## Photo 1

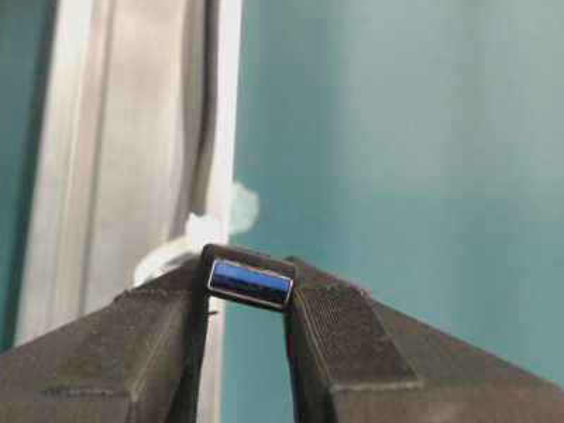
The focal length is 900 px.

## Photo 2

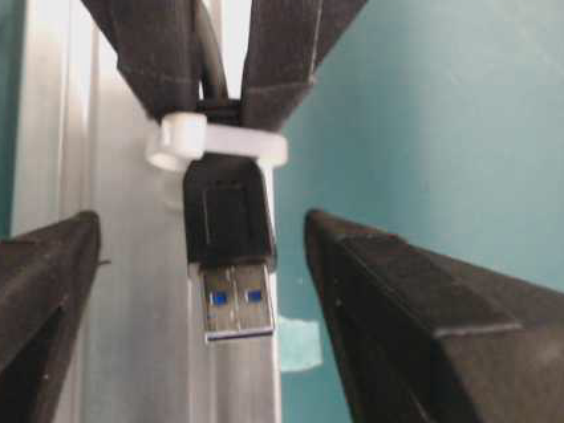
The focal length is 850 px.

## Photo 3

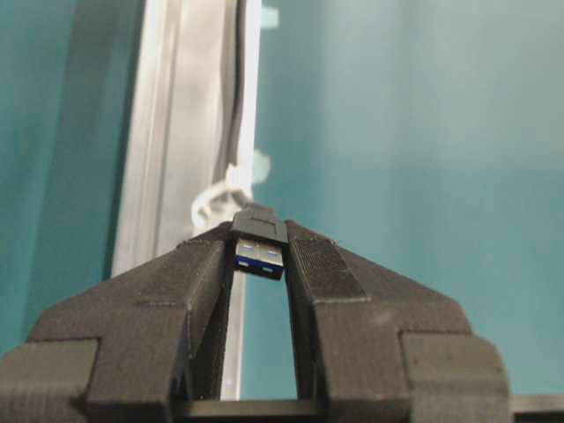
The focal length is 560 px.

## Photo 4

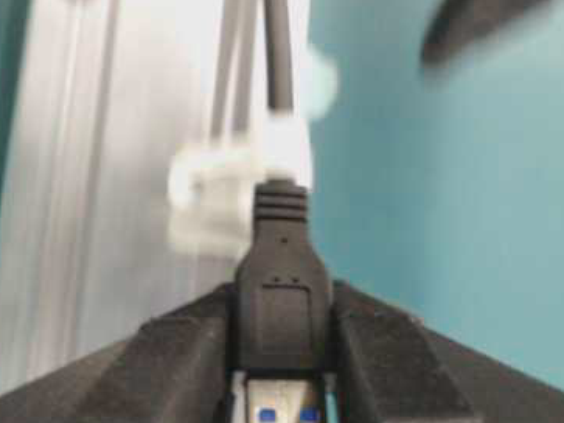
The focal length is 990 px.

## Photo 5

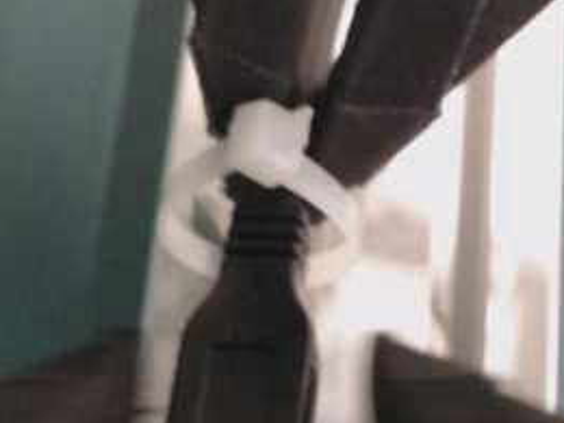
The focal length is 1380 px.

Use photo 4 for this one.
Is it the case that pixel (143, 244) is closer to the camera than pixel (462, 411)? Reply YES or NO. NO
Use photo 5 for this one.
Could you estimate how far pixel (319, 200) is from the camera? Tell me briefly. 17.2 centimeters, roughly.
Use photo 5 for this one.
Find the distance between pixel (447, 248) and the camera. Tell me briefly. 21.0 centimeters, roughly.
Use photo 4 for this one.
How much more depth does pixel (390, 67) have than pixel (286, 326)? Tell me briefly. Approximately 10.1 centimeters.
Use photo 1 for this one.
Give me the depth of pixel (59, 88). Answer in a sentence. I'd say 29.6 centimeters.
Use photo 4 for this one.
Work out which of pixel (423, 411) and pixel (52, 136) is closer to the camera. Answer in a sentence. Pixel (423, 411) is nearer the lens.
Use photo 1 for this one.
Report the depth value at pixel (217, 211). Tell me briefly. Looks like 29.2 centimeters.
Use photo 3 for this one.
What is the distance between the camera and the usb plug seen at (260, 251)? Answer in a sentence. It's roughly 14.1 centimeters from the lens.
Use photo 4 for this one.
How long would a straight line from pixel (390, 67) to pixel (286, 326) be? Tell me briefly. Looks like 11.7 centimeters.
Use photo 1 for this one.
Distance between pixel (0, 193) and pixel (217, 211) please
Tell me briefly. Somewhere around 7.3 centimeters.
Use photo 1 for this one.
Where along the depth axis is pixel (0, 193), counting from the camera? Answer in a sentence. It's 29.7 centimeters away.
